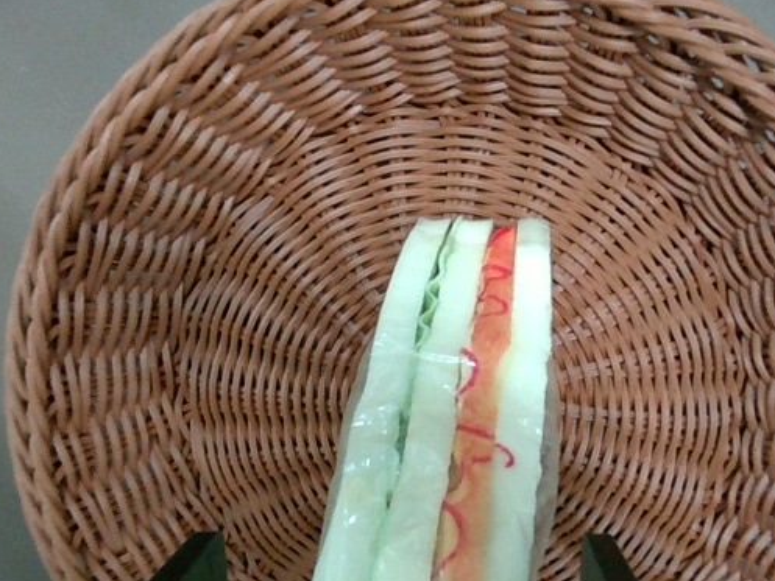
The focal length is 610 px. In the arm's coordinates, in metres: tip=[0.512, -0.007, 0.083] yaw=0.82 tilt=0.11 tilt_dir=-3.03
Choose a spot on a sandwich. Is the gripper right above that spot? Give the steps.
Sandwich: at (445, 482)
Where the gripper would land: (408, 542)
Gap right in the image ≈ 0.012 m
Gap up in the image ≈ 0.022 m
Image right, in the arm's axes = (cos(yaw), sin(yaw)) = (cos(0.82), sin(0.82)) = (0.682, 0.731)
Image up, in the arm's axes = (-sin(yaw), cos(yaw)) = (-0.731, 0.682)
Move = gap right × image right + gap up × image up = 0.012 × (0.682, 0.731) + 0.022 × (-0.731, 0.682) = (-0.008, 0.024) m
Goal = tip + move = (0.512, -0.007) + (-0.008, 0.024) = (0.504, 0.017) m
Length of the move = √((-0.008)² + 0.024²) = 0.025 m
Lined up (within 0.02 m)? 0.025 ≥ 0.02, so no
